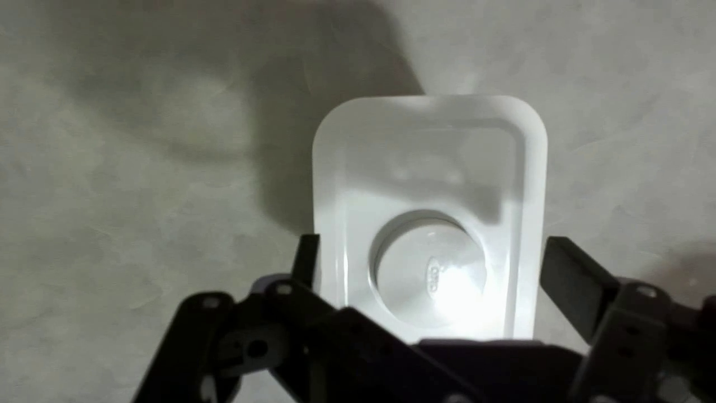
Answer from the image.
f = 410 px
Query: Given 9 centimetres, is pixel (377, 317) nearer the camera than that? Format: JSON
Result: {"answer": false}
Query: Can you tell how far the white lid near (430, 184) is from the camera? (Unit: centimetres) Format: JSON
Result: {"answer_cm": 18.7}
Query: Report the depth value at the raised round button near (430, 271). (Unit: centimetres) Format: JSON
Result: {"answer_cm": 19.2}
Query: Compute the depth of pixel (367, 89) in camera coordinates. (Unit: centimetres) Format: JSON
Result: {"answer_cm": 32.9}
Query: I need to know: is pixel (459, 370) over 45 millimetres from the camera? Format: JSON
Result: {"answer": true}
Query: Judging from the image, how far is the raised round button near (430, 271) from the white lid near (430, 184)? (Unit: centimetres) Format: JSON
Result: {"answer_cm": 4.0}
